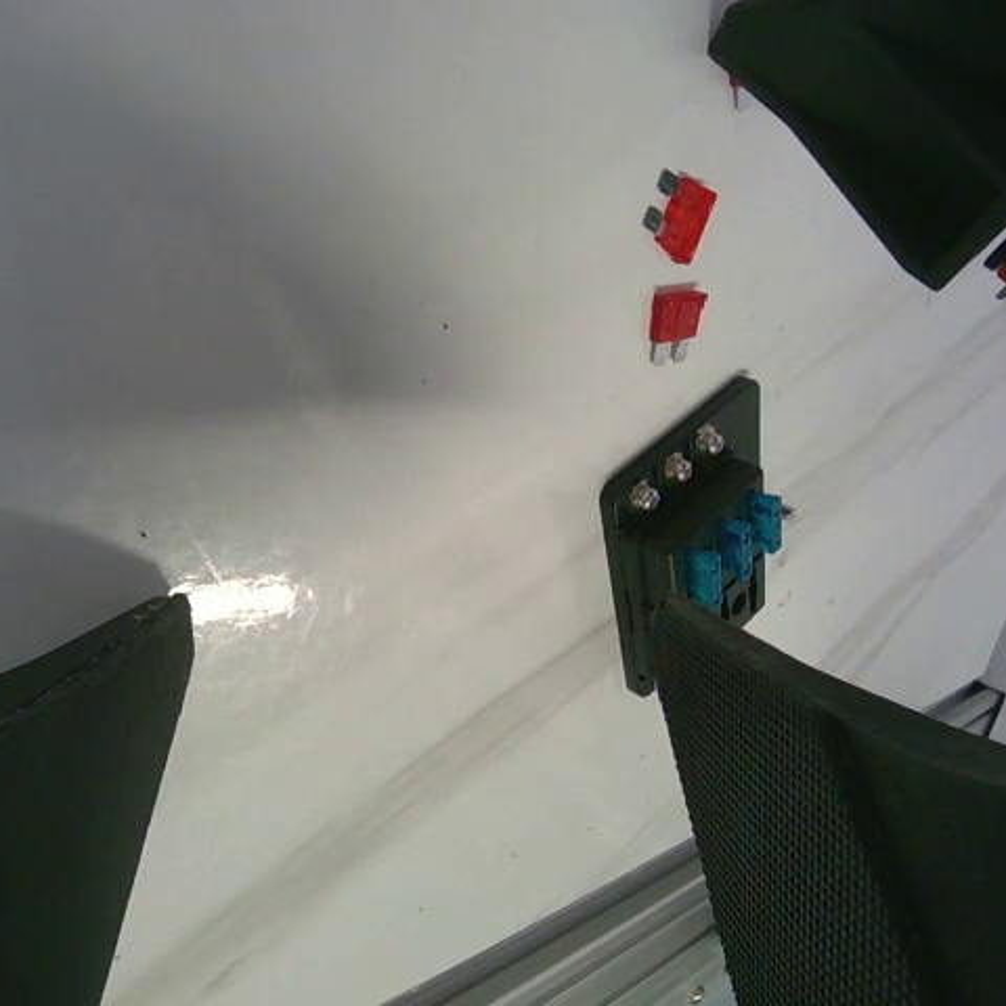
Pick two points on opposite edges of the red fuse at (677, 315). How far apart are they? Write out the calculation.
Physical size ~ 1.9 cm
Edges: (672, 359), (681, 290)
Size in the image = sqrt((681 - 672)**2 + (359 - 290)**2) = 70 px
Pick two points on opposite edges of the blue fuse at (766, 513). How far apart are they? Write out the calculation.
Physical size ~ 1.7 cm
Edges: (766, 493), (766, 552)
Size in the image = 552 - 493 = 59 px
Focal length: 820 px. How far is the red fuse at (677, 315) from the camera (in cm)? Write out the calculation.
Depth = focal length * physical size / size in the image = 820 * 1.9 / 70 = 22.3 cm
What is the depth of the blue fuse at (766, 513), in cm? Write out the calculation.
Depth = focal length * physical size / size in the image = 820 * 1.7 / 59 = 23.6 cm
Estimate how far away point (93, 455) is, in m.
0.133
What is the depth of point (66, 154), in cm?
11.6
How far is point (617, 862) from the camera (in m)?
0.311
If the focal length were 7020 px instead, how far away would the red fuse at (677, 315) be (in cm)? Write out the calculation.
Depth = focal length * physical size / size in the image = 7020 * 1.9 / 70 = 190.5 cm
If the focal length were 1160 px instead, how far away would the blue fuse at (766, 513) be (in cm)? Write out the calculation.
Depth = focal length * physical size / size in the image = 1160 * 1.7 / 59 = 33.4 cm
